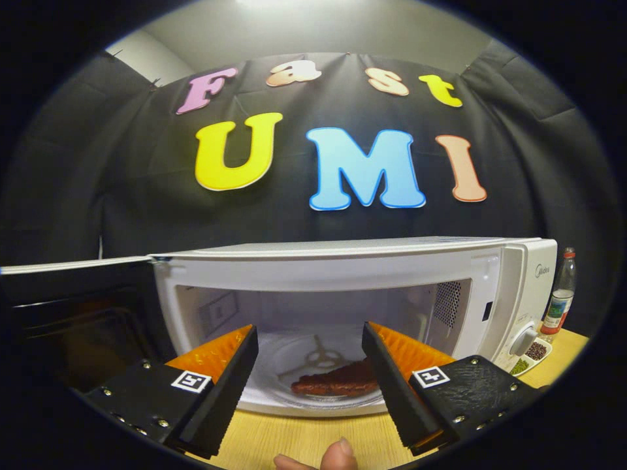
I'm wondering how far pixel (466, 119) is from the microwave at (343, 262).
A) 3142 mm
B) 1780 mm
C) 571 mm
D) 1009 mm

D) 1009 mm

What distance separates pixel (151, 207) from the camera?
A) 979 mm
B) 595 mm

B) 595 mm

What's the camera depth reading for pixel (466, 119)?
A) 876 mm
B) 608 mm

B) 608 mm

Between pixel (151, 207) and pixel (336, 87), what's the distance?
A) 863 mm
B) 1538 mm
C) 484 mm
D) 2743 mm

A) 863 mm

Let me know the depth of the microwave at (343, 262).
A) 125 mm
B) 225 mm

A) 125 mm

Determine whether pixel (176, 220) is positioned at a distance of less than 760 mm from the camera.
A) Yes
B) No

A) Yes

Is pixel (458, 365) more remote from the camera than pixel (336, 87)?
A) No
B) Yes

A) No

